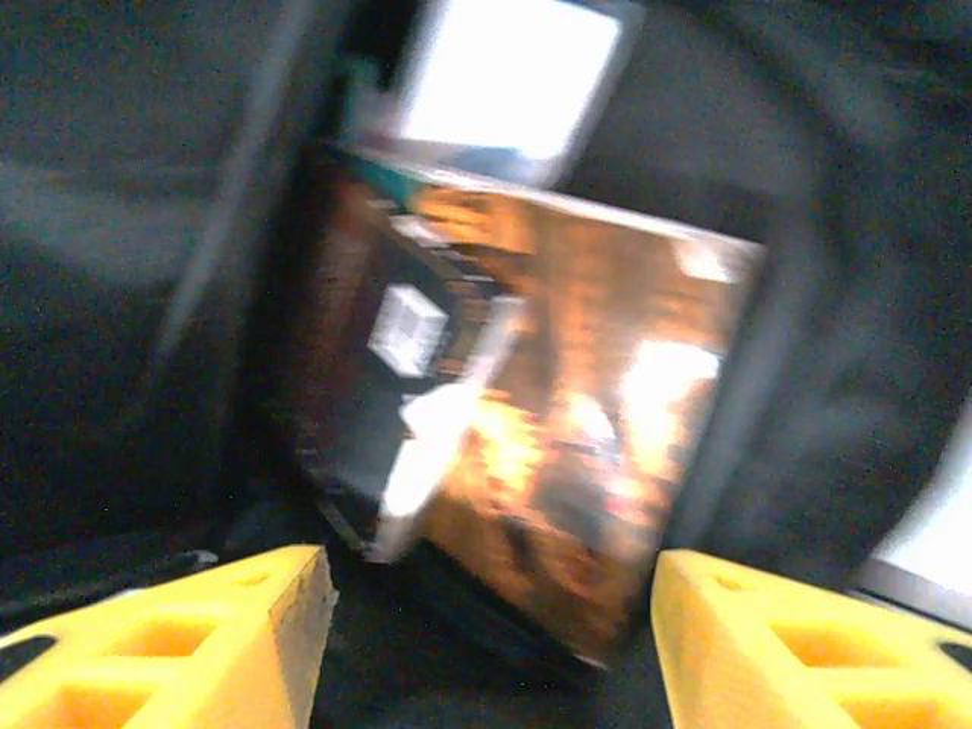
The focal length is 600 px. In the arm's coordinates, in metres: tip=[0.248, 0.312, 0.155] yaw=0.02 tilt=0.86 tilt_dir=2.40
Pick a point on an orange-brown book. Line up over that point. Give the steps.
Orange-brown book: at (562, 410)
Spot straight below the gripper: (748, 496)
Offset right in the picture: about -0.054 m
Offset up in the picture: about 0.027 m
Picture right, in the arm's axes = (cos(yaw), sin(yaw)) = (cos(0.02), sin(0.02)) = (1.000, 0.020)
Picture up, in the arm's axes = (-sin(yaw), cos(yaw)) = (-0.020, 1.000)
Move = offset right * picture right + offset up * picture up = -0.054 * (1.000, 0.020) + 0.027 * (-0.020, 1.000) = (-0.055, 0.026) m
New position = tip + move = (0.248, 0.312) + (-0.055, 0.026) = (0.193, 0.338) m
Length of the move = sqrt((-0.055)^2 + 0.026^2) = 0.061 m
Lined up before the move (within 0.02 m)? 0.061 >= 0.02, so no
